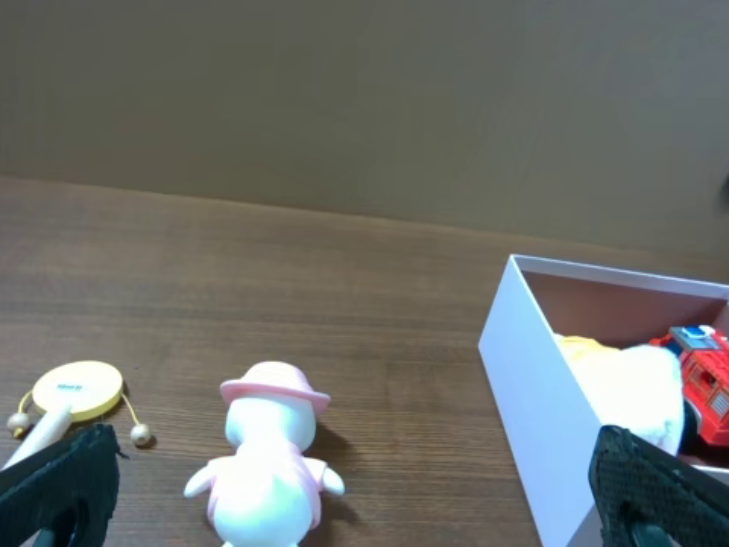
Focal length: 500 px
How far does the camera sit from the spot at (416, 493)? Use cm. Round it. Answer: 29 cm
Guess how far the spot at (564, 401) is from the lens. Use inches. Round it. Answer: 11 in
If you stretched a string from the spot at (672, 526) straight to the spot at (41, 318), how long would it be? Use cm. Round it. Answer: 42 cm
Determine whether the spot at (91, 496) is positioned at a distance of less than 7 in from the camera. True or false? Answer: true
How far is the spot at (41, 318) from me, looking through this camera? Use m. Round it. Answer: 0.37 m
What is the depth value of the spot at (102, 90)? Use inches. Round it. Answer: 21 in
